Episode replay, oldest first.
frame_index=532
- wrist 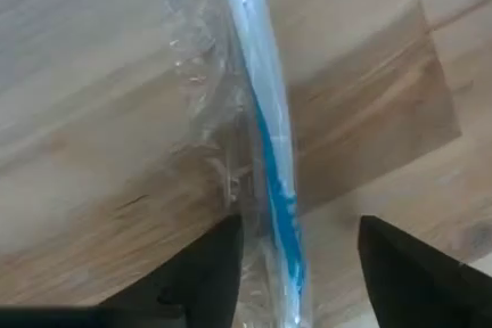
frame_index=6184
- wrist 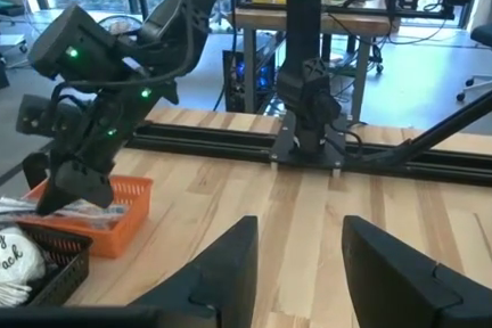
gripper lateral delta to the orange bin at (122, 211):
left by 21.0 centimetres
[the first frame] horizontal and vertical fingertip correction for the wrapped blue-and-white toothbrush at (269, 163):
left by 1.1 centimetres, up by 2.0 centimetres
